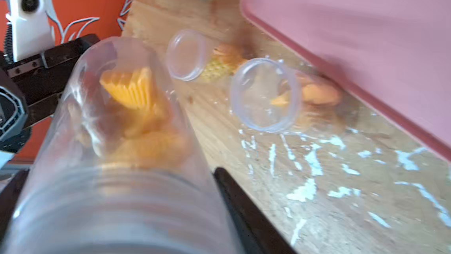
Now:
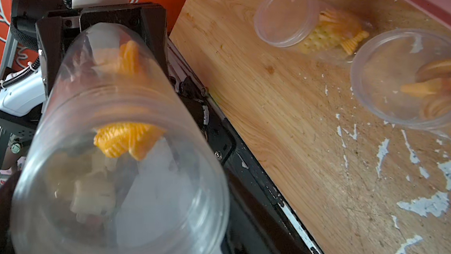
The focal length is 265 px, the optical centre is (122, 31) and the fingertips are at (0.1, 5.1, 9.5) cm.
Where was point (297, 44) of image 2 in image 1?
[198, 76]
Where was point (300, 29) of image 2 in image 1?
[197, 64]
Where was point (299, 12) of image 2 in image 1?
[194, 50]
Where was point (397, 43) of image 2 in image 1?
[262, 68]
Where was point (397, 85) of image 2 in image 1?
[268, 100]
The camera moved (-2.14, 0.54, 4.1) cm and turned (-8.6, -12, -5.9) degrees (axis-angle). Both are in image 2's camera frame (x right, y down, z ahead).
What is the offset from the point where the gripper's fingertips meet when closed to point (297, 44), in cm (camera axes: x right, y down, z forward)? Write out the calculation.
In image 1: (198, 76)
Lens distortion: small
Without the rotation = (198, 76) rotated by (8.6, 12, 5.9) degrees = (257, 49)
Parallax in x = 257 - 297 = -40 px
Pixels from centre = 257 - 122 = 135 px
Depth = (focal length · move right - pixels from centre · move ahead) / parallax = (265 · (-2.14) - 135 · 4.1) / (-40) = (-567.1 - 553.5) / (-40) = -1120.6 / (-40) = 28.0 cm
Right of the camera ≈ 18.5 cm
Down from the camera ≈ 1.2 cm
Offset = (right, down, depth) - fingertips = (18.5, 1.2, 28.0) - (0.1, 5.1, 9.5) = (18.4, -3.9, 18.5) cm
Would the fingertips close on that exact spot? no
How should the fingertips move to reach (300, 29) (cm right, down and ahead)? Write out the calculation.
In image 1: (197, 64)
Lens distortion: small
Without the rotation = (197, 64) rotated by (8.6, 12, 5.9) degrees = (258, 36)
Parallax in x = 258 - 300 = -42 px
Pixels from centre = 258 - 122 = 136 px
Depth = (focal length · move right - pixels from centre · move ahead) / parallax = (265 · (-2.14) - 136 · 4.1) / (-42) = (-567.1 - 557.6) / (-42) = -1124.7 / (-42) = 26.8 cm
Right of the camera = (x - centre x) · depth / focal length = (300 - 122) · 26.8 / 265 = 18.0 cm
Down from the camera = (y - centre y) · depth / focal length = (29 - 31) · 26.8 / 265 = -0.2 cm
Offset = (right, down, depth) - fingertips = (18.0, -0.2, 26.8) - (0.1, 5.1, 9.5) = (17.9, -5.3, 17.3) cm
Would the fingertips close on that exact spot? no
